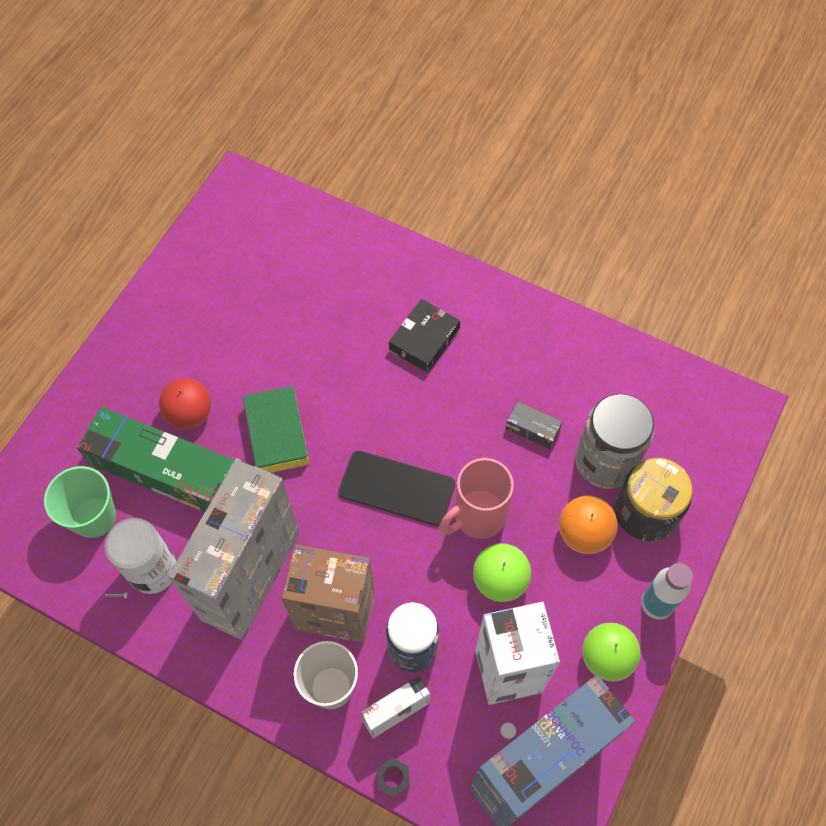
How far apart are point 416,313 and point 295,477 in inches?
11.80

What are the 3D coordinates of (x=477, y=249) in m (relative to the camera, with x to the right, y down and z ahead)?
(0.144, -0.367, 2.377)

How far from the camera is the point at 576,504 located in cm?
138.6

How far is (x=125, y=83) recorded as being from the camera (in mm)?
2586

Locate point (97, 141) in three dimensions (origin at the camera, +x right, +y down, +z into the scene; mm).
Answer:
(-749, -645, 2510)

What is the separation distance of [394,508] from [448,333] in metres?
0.273

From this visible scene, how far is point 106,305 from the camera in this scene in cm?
231.9

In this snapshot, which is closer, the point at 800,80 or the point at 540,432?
the point at 540,432

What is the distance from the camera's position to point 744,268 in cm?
235.4

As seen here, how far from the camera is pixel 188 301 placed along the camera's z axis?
5.222 ft

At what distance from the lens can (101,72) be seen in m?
2.601

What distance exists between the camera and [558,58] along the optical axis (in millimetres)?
2615

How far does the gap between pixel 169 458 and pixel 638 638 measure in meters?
0.663

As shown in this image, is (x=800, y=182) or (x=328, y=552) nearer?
(x=328, y=552)

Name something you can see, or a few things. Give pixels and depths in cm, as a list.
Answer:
- sponge (276, 429): 146.7 cm
- cup (81, 501): 144.9 cm

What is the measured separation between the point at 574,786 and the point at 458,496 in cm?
38.4

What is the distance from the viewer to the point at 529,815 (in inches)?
50.51

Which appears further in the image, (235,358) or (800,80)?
(800,80)
